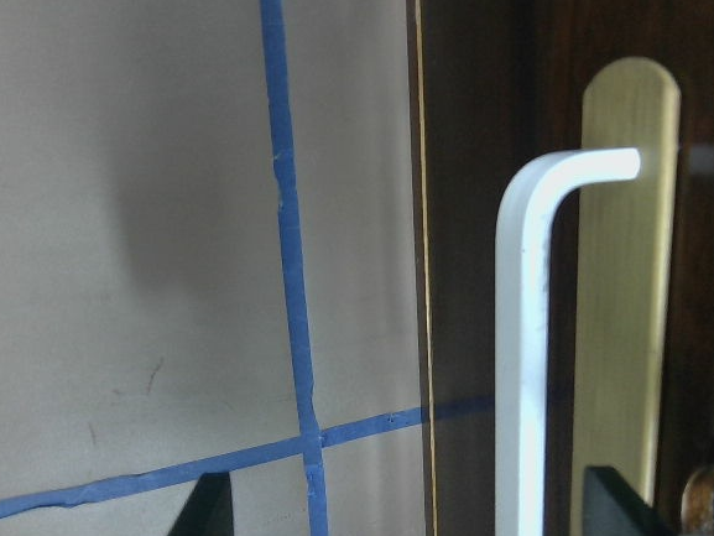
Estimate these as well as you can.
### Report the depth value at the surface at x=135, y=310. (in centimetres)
25.8 centimeters

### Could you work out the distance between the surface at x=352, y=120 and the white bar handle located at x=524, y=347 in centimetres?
16.4 centimeters

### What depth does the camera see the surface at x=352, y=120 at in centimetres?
27.4 centimeters

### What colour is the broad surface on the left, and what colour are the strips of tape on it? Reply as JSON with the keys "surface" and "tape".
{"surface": "grey", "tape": "blue"}

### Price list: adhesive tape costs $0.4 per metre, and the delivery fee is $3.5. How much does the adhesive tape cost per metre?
The adhesive tape costs $0.4 per metre.

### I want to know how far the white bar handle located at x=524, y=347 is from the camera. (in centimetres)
14.4 centimeters

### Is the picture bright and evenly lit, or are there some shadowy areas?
There are some shadowy areas, including a soft shadow on the left side.

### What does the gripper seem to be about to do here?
It seems to be lining up with the white handle, perhaps to grasp and pull it.

